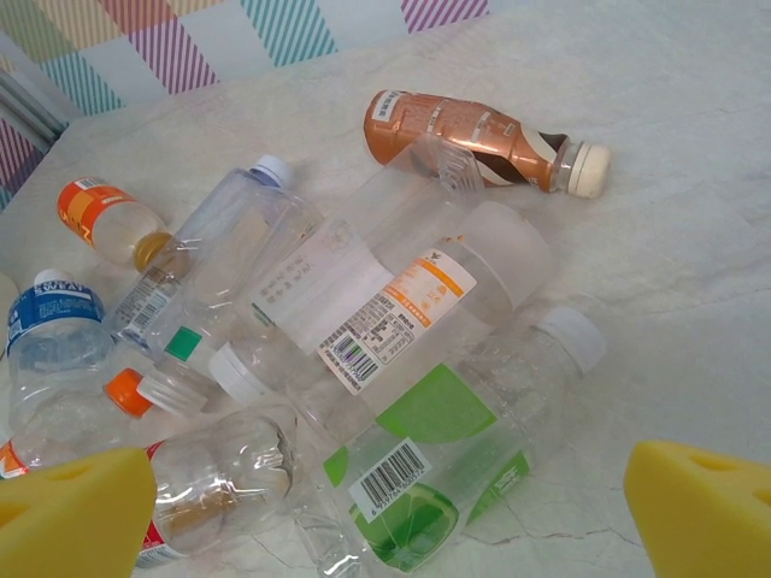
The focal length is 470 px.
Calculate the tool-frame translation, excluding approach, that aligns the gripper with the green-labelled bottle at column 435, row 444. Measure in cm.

Right by 2.1cm, down by 7.0cm

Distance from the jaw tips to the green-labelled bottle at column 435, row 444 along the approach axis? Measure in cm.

7.9cm

